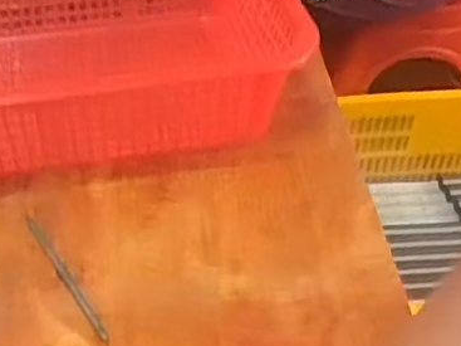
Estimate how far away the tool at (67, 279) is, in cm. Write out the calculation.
Edge pixels: (26, 215), (108, 340)
Actual size parallel to the image plane ~ 9.3 cm
Size in the image = sqrt((108 - 26)**2 + (340 - 215)**2) = 149 px
Focal length ~ 730 px
Distance = focal length * actual size / size in the image = 730 * 9.3 / 149 = 45.6 cm
